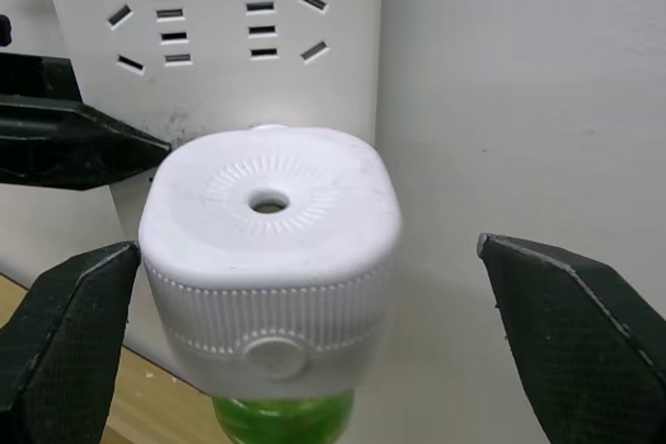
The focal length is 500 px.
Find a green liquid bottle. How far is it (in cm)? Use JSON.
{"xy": [291, 429], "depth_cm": 12.5}
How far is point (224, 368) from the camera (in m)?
0.101
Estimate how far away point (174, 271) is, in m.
0.093
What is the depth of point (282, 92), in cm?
14.3
